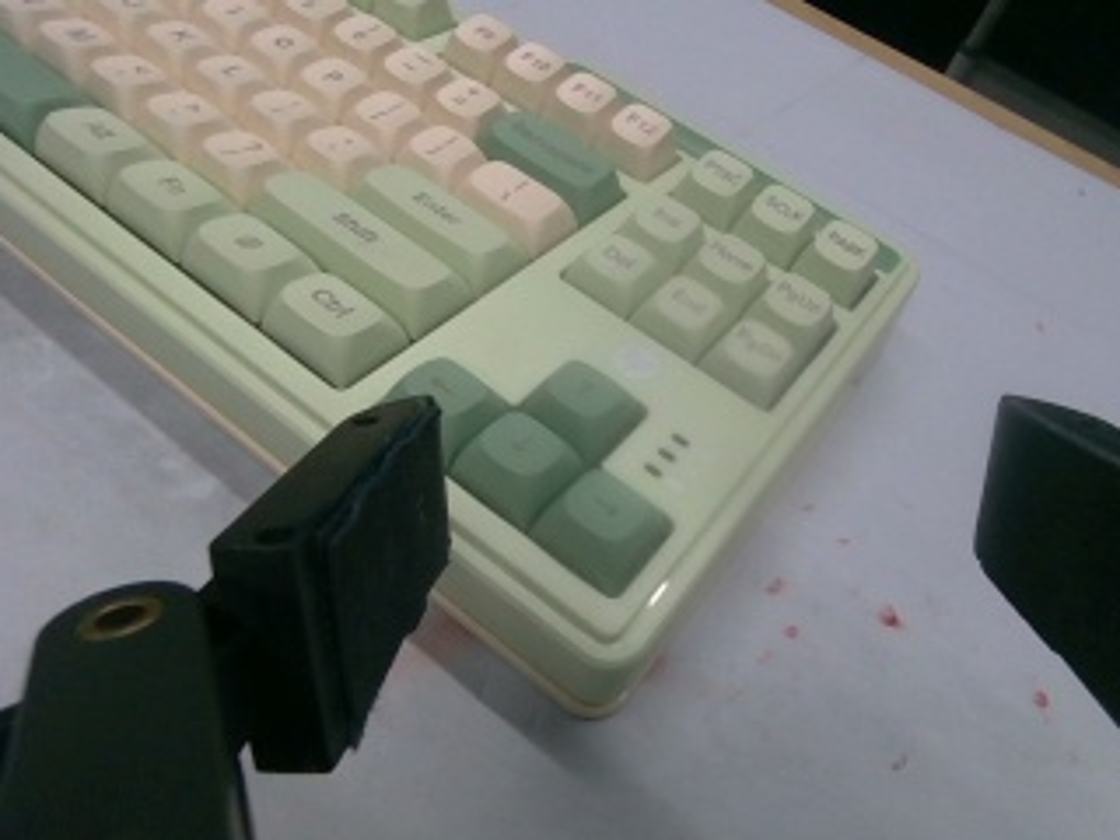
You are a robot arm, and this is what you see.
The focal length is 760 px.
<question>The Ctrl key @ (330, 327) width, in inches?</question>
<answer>0.8</answer>
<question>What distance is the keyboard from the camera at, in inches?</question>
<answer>6.6</answer>
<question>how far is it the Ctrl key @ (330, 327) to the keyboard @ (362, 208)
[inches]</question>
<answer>1.5</answer>
